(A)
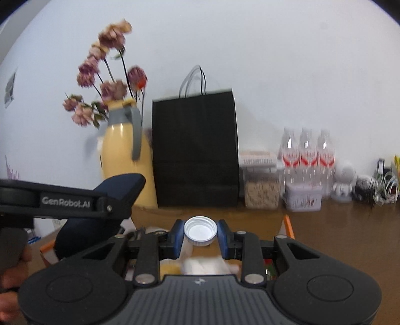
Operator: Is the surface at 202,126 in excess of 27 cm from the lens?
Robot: Yes
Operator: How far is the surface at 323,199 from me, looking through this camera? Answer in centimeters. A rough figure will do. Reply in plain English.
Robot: Measured from the camera, the surface at 323,199 is 51 cm away.
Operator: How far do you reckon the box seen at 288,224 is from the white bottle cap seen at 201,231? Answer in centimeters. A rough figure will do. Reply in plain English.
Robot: Straight-line distance, the box seen at 288,224 to the white bottle cap seen at 201,231: 18 cm.
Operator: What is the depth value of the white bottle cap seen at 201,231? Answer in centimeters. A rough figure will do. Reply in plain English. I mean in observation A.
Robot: Seen from the camera, the white bottle cap seen at 201,231 lies at a depth of 12 cm.
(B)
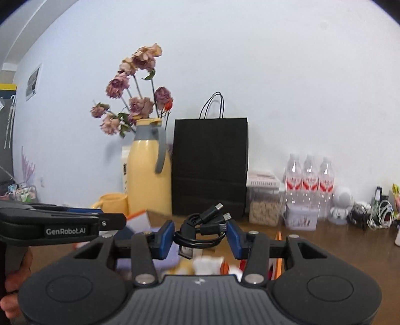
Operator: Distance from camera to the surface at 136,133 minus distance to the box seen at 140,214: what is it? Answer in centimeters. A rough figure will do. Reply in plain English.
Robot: Subtracting the depth of the box seen at 140,214 from that of the surface at 136,133 gives 8 cm.
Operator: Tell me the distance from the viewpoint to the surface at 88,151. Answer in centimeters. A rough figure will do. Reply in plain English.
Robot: The camera sees the surface at 88,151 at a depth of 91 cm.
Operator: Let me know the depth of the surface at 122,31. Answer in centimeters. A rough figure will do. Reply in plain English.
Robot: In camera coordinates, the surface at 122,31 has a depth of 73 cm.
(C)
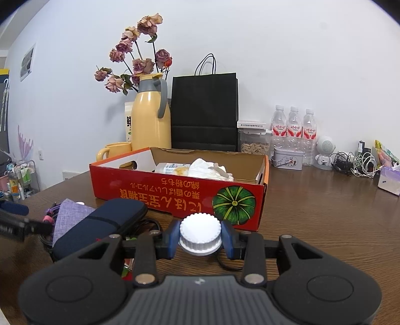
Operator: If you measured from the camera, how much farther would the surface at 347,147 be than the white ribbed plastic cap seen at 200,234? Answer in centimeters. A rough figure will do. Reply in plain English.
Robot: The extra depth of the surface at 347,147 over the white ribbed plastic cap seen at 200,234 is 49 cm.
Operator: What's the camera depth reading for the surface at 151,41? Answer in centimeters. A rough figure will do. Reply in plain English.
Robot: From the lens, the surface at 151,41 is about 47 cm away.
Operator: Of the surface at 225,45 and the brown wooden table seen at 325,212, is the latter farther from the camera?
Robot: No
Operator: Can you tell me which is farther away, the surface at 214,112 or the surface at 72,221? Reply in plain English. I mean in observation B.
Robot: As for the surface at 214,112 and the surface at 72,221, the farther away is the surface at 214,112.
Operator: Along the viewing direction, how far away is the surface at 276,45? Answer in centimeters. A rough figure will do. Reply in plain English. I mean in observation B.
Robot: The distance between the lens and the surface at 276,45 is 54 cm.
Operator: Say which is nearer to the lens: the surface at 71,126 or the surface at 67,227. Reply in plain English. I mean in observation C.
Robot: Between the surface at 71,126 and the surface at 67,227, the one more in the foreground is the surface at 67,227.
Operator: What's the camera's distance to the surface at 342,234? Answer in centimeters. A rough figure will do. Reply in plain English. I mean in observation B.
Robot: The surface at 342,234 appears at a camera distance of 43 cm.
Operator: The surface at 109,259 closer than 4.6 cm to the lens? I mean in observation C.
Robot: No
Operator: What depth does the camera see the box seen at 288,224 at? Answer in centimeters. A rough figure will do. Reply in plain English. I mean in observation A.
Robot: The estimated depth of the box seen at 288,224 from the camera is 25 cm.
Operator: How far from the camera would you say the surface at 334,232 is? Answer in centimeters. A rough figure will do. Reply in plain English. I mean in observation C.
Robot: The camera depth at the surface at 334,232 is 23 cm.
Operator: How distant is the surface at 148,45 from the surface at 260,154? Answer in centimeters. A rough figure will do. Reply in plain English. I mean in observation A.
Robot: A straight line from the surface at 260,154 to the surface at 148,45 would be 60 cm long.
